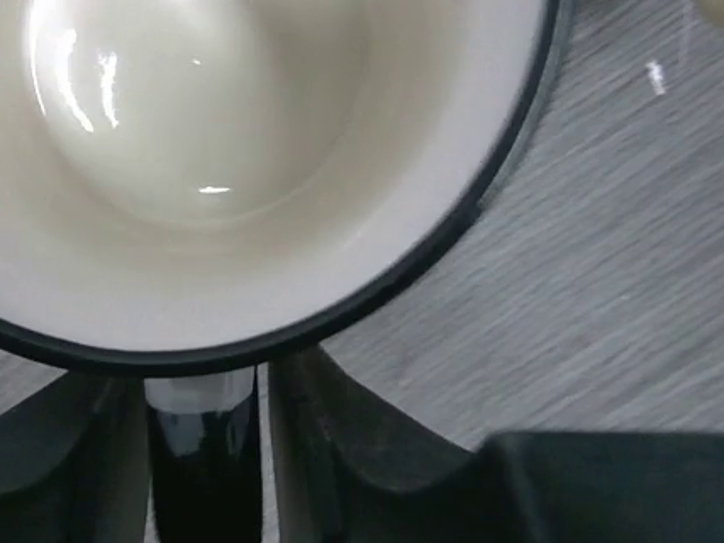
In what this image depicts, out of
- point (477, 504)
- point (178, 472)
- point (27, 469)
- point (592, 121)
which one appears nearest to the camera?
point (477, 504)

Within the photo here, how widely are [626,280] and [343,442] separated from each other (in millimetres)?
133

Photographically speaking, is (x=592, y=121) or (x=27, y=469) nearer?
(x=27, y=469)

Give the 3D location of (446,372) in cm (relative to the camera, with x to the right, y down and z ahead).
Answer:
(2.0, 2.6, 19.5)

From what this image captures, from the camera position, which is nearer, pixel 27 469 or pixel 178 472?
pixel 27 469

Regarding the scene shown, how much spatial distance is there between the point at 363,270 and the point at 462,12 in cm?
3.2

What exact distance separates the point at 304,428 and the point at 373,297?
2.4 centimetres

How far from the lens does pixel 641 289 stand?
0.200 m

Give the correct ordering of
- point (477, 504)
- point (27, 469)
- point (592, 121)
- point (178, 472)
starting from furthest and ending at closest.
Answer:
1. point (592, 121)
2. point (178, 472)
3. point (27, 469)
4. point (477, 504)

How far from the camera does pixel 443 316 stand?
0.192 meters

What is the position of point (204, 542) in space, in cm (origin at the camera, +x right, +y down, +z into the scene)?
(-2.3, 3.9, 10.4)

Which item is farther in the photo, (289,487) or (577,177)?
(577,177)

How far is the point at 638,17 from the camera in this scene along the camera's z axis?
0.188 meters

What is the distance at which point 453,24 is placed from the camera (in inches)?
3.43

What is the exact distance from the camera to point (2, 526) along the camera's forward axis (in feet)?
0.162

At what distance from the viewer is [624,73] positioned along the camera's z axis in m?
0.190

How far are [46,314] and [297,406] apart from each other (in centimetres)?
3.8

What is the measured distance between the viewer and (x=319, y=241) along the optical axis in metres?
0.084

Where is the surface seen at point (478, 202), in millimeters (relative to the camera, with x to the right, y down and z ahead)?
(12, -7, 80)

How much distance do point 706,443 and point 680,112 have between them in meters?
0.173

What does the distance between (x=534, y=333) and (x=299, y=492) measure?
0.365 feet

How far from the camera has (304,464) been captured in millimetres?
92

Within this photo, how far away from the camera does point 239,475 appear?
0.336 feet
